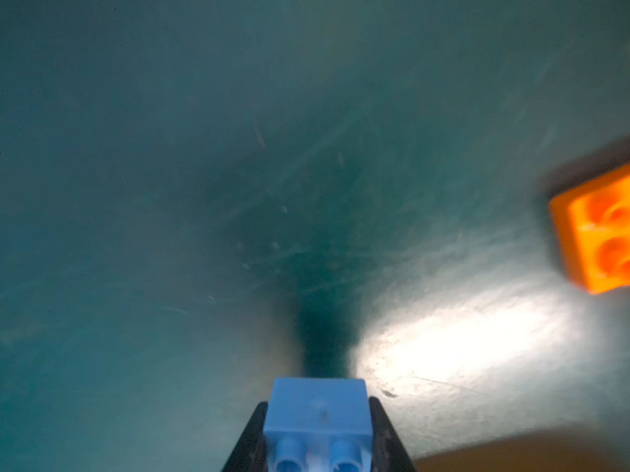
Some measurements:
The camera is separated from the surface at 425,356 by 10.7 cm.
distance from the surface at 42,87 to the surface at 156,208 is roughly 5.5 cm
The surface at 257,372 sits 11.9 cm from the camera.
